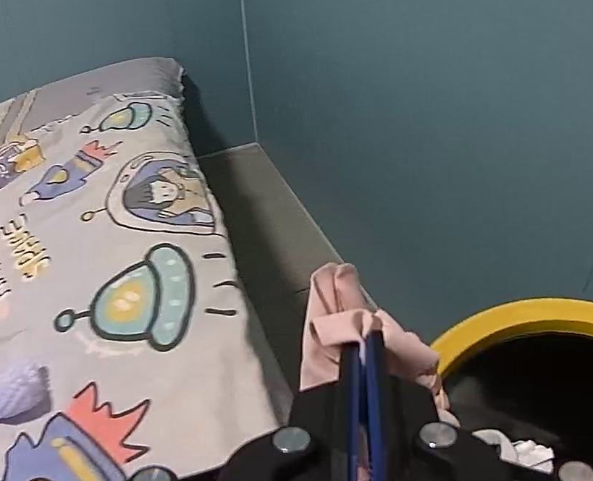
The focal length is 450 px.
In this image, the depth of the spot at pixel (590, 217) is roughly 38.0 cm.
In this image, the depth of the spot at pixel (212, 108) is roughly 165.9 cm.
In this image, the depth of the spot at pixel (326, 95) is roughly 96.8 cm.
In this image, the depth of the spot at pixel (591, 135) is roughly 34.8 cm.
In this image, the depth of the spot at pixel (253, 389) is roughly 36.3 cm.
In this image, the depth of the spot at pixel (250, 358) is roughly 39.4 cm.
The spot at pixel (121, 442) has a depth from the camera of 32.4 cm.
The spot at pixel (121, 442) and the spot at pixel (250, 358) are 14.1 cm apart.
